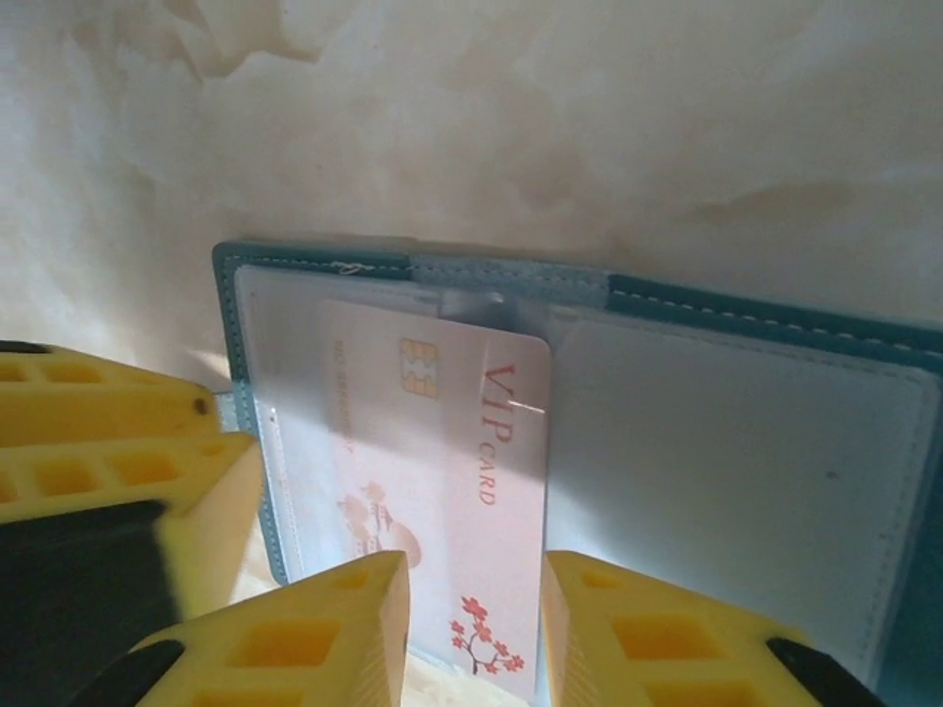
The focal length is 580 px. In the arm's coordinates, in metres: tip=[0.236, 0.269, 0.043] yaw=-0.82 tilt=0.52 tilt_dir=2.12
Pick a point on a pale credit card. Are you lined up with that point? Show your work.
Pale credit card: at (436, 401)
Spot straight below the gripper: (540, 497)
Gap right in the image ≈ -0.023 m
Gap up in the image ≈ 0.017 m
Image right, in the arm's axes = (cos(yaw), sin(yaw)) = (cos(-0.82), sin(-0.82)) = (0.682, -0.731)
Image up, in the arm's axes = (-sin(yaw), cos(yaw)) = (0.731, 0.682)
Move = gap right × image right + gap up × image up = -0.023 × (0.682, -0.731) + 0.017 × (0.731, 0.682) = (-0.003, 0.028) m
New position = tip + move = (0.236, 0.269) + (-0.003, 0.028) = (0.233, 0.297) m
Distance to move = √((-0.003)² + 0.028²) = 0.028 m
Lined up (within 0.02 m)? 0.028 ≥ 0.02, so no
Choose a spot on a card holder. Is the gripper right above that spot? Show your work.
Card holder: at (744, 448)
Spot straight below the gripper: (540, 497)
Gap right in the image ≈ 0.035 m
Gap up in the image ≈ 0.018 m
Image right, in the arm's axes = (cos(yaw), sin(yaw)) = (cos(-0.82), sin(-0.82)) = (0.682, -0.731)
Image up, in the arm's axes = (-sin(yaw), cos(yaw)) = (0.731, 0.682)
Move = gap right × image right + gap up × image up = 0.035 × (0.682, -0.731) + 0.018 × (0.731, 0.682) = (0.037, -0.013) m
New position = tip + move = (0.236, 0.269) + (0.037, -0.013) = (0.273, 0.256) m
Distance to move = √(0.037² + (-0.013)²) = 0.039 m
Lined up (within 0.02 m)? 0.039 ≥ 0.02, so no
